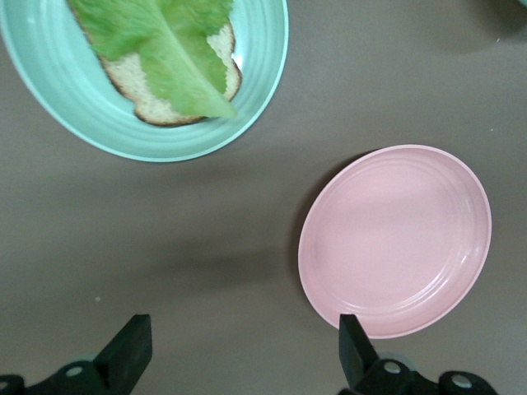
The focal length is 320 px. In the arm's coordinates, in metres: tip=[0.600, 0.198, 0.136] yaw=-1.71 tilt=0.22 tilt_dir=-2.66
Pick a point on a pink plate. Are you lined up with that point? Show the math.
Pink plate: pixel (395, 241)
Spot straight below the gripper: (235, 227)
Offset right in the image ≈ 0.162 m
Offset up in the image ≈ -0.025 m
Image right, in the arm's axes = (cos(yaw), sin(yaw)) = (cos(-1.71), sin(-1.71)) = (-0.139, -0.990)
Image up, in the arm's axes = (-sin(yaw), cos(yaw)) = (0.990, -0.139)
Move = offset right * image right + offset up * image up = 0.162 * (-0.139, -0.990) + (-0.025) * (0.990, -0.139) = (-0.047, -0.157) m
Target = tip + move = (0.600, 0.198) + (-0.047, -0.157) = (0.553, 0.041) m
Length of the move = sqrt((-0.047)^2 + (-0.157)^2) = 0.164 m
Lined up (within 0.02 m)? 0.164 >= 0.02, so no
